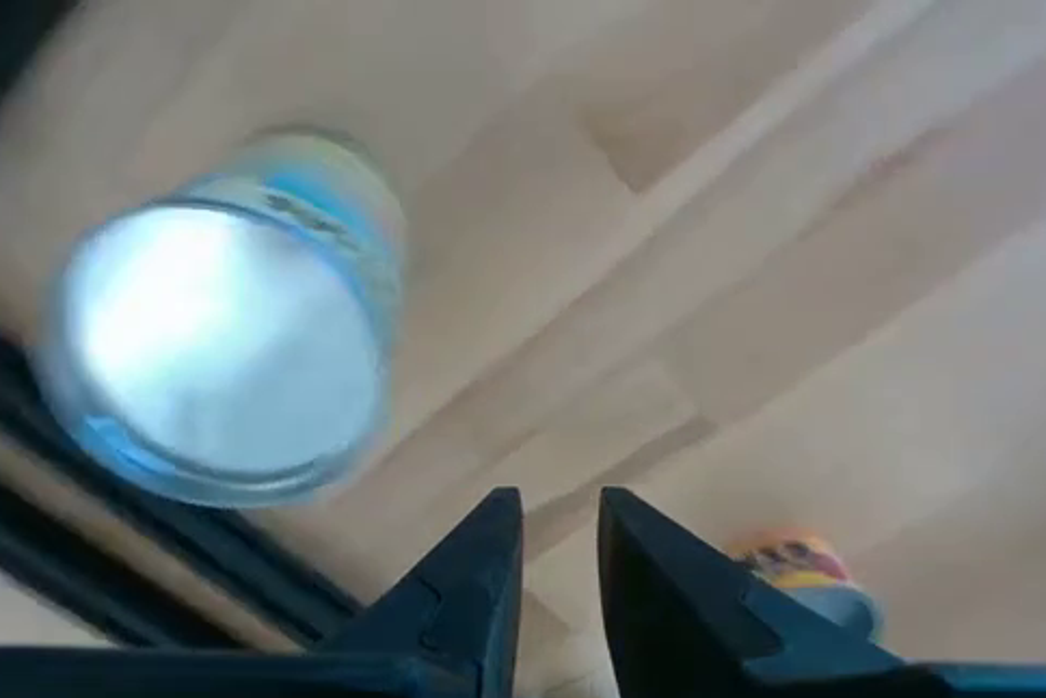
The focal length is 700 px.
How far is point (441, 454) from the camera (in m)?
0.268
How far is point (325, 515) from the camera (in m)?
0.280
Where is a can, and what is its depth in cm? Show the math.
Pixel: (215, 349)
Endpoints: (165, 197), (324, 482)
Apparent size = sqrt((324 - 165)^2 + (482 - 197)^2) = 326 px
Actual size ≈ 6.5 cm
Distance = focal length * actual size / apparent size = 700 * 6.5 / 326 = 14.0 cm
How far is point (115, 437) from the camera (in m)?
0.145
